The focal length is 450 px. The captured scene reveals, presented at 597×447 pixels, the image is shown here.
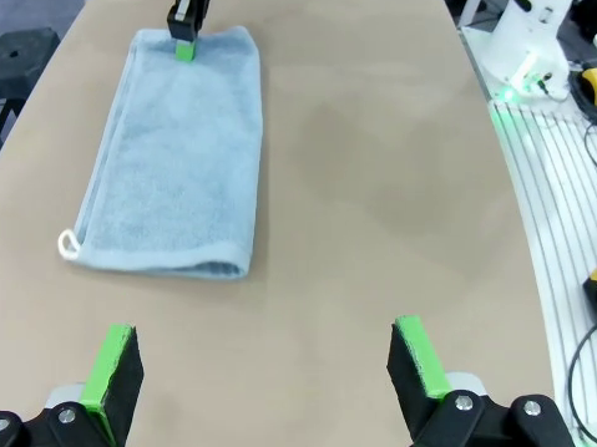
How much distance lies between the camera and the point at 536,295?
1.391 feet

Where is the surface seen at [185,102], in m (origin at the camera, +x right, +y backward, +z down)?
(-0.130, -0.499, -0.140)

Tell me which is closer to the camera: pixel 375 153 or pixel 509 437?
pixel 509 437

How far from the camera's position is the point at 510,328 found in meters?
0.401

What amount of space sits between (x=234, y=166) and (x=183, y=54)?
0.180m

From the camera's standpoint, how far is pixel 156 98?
49.8 cm

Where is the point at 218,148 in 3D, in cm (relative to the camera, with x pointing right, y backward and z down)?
(-8.4, -46.9, -7.9)

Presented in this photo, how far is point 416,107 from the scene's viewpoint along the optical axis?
54.6 cm

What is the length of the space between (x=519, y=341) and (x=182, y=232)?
0.340 metres

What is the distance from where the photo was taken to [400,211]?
18.01 inches

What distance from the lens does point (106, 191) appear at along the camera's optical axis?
42.4cm

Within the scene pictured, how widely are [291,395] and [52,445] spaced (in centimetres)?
28.5

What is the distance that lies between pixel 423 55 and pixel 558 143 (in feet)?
1.204

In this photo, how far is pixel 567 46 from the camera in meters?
2.311

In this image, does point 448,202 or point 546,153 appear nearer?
point 448,202

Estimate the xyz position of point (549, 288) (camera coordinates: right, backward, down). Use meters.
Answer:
(0.370, -0.594, 0.097)

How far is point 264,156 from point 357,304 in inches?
7.27

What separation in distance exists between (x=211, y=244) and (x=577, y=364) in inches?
20.61

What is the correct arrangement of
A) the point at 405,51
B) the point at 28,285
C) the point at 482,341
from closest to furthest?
the point at 28,285 → the point at 482,341 → the point at 405,51

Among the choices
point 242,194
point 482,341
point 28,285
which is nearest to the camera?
point 28,285

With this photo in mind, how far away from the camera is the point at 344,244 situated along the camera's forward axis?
0.428 metres

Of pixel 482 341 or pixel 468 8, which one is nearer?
pixel 482 341

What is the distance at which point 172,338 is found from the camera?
0.359 meters
